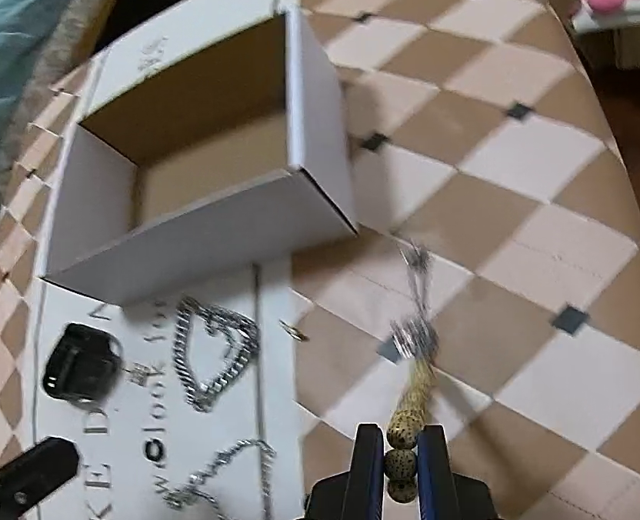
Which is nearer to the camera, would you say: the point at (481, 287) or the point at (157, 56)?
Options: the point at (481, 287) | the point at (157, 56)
the point at (481, 287)
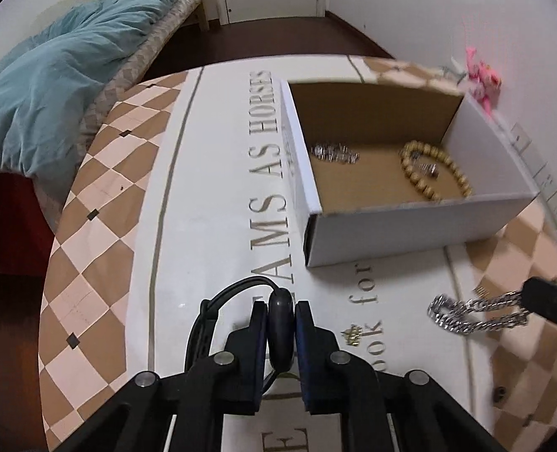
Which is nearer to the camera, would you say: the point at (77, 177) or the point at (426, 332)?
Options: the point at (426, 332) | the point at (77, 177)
the point at (426, 332)
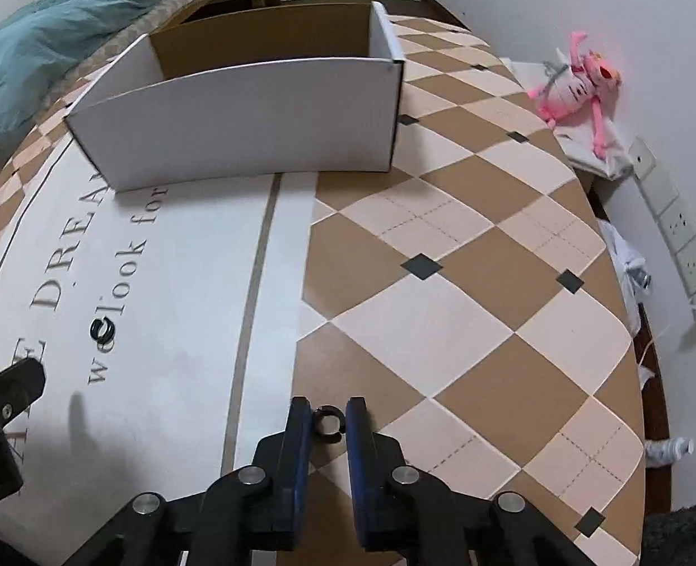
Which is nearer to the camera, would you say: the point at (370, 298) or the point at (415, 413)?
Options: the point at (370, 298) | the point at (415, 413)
the point at (415, 413)
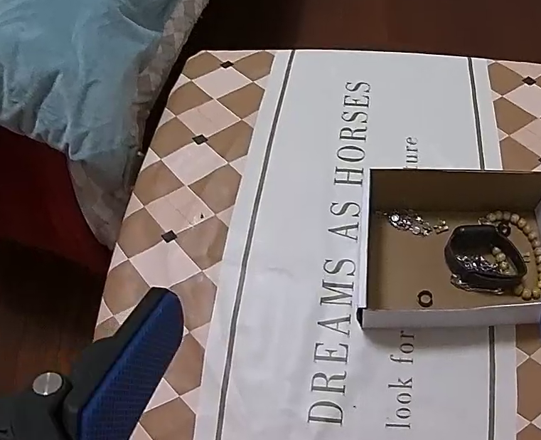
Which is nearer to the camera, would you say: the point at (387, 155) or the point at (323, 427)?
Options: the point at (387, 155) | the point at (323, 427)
the point at (323, 427)
